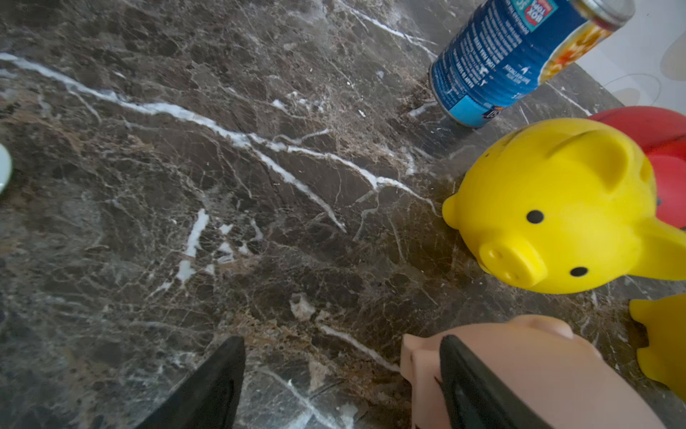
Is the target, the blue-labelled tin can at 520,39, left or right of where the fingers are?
Right for the blue-labelled tin can at 520,39.

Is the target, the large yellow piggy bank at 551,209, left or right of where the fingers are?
Right for the large yellow piggy bank at 551,209.

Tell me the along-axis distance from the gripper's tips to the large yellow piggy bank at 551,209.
Still 5.2 centimeters.

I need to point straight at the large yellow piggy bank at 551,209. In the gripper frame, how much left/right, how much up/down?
The gripper should go 11.2 centimeters right and 3.3 centimeters up.

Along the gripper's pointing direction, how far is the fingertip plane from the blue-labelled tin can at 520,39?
It's 14.5 centimeters.

